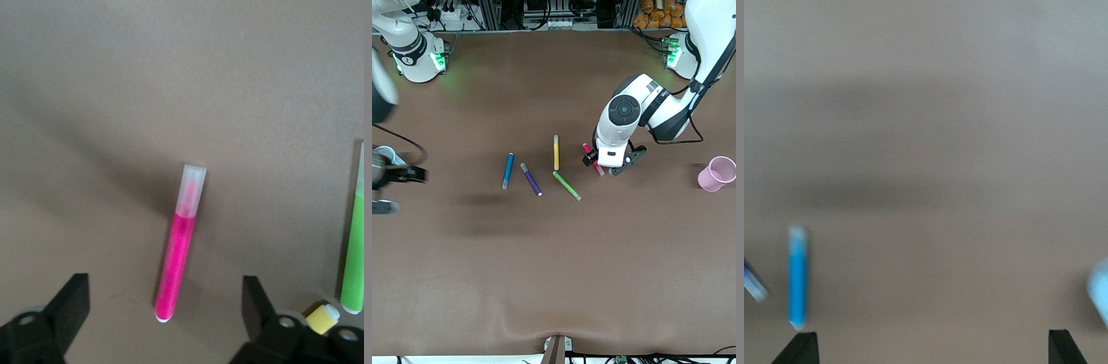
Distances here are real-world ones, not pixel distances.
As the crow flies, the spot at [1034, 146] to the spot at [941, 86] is 12 cm.
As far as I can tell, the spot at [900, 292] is 48 cm from the camera.
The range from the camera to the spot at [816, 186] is 45 cm.
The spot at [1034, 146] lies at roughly 41 cm from the camera.
